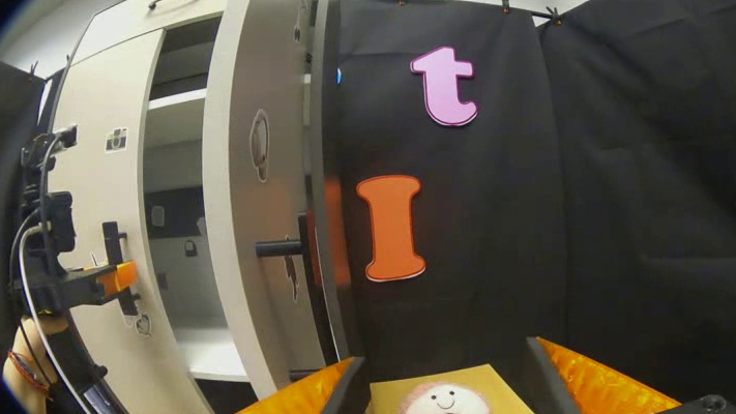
> Find the distance between the plush toy at pixel [443, 411] and the camera. [centimetres] Roughly is fine.
56 cm
> What's the depth of pixel [540, 150] in this frame? [centimetres] Roughly is fine.
88 cm
> Estimate depth: pixel [638, 116]. [centimetres] Roughly is fine.
63 cm
> Work out how far pixel [665, 333] is from the camera's viewpoint. [centimetres] Roughly is fine.
53 cm
> Find the distance between pixel [210, 337] and the camera. [centimetres] Roughly is fine.
54 cm
